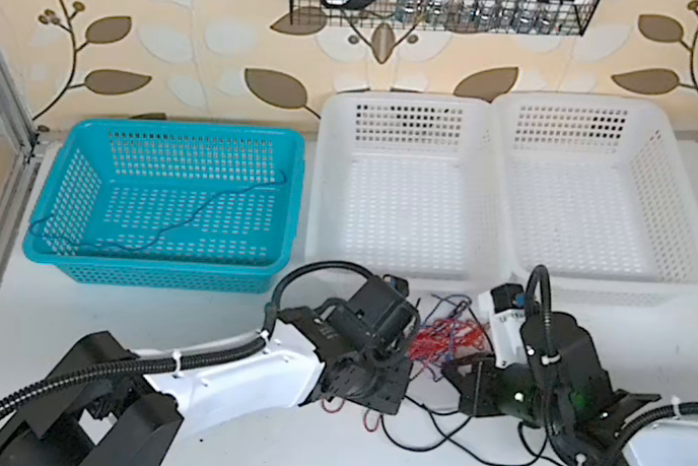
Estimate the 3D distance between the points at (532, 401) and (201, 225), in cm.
55.7
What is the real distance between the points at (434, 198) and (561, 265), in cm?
21.3
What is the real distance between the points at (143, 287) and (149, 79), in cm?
34.8
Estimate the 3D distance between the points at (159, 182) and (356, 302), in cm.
53.2
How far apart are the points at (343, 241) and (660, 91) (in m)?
0.563
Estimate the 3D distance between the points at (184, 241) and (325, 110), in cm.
28.8
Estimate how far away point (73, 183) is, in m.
1.076
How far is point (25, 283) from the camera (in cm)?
105.0
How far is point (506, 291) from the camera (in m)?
0.832
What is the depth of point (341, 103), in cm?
115.0
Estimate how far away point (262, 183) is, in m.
1.146
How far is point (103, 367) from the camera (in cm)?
49.5
